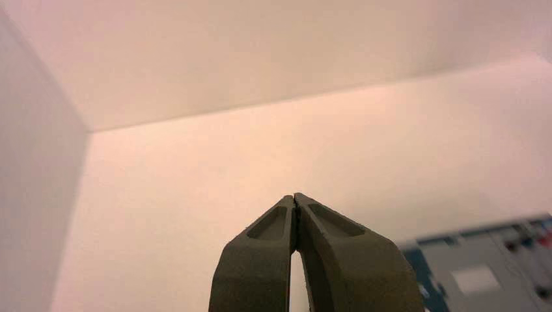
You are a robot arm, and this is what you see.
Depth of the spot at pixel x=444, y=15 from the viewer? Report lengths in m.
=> 0.575
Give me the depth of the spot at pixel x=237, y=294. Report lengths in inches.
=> 2.7
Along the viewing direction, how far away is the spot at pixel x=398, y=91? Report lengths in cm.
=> 65.4
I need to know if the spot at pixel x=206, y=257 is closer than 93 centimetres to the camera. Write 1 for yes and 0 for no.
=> 1
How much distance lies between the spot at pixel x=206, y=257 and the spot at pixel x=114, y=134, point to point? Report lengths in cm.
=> 35.3
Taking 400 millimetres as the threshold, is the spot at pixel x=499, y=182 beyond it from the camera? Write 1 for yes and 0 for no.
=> 1
